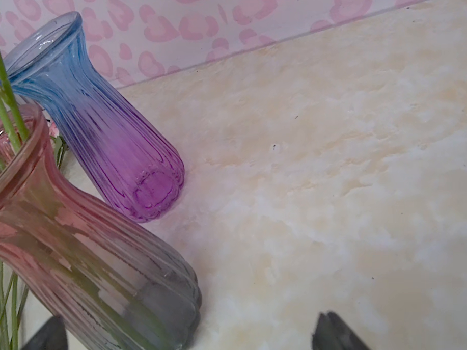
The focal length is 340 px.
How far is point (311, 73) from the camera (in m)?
0.458
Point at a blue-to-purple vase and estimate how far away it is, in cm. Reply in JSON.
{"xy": [107, 128], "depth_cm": 35.7}
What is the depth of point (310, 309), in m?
0.268
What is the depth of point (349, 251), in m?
0.283
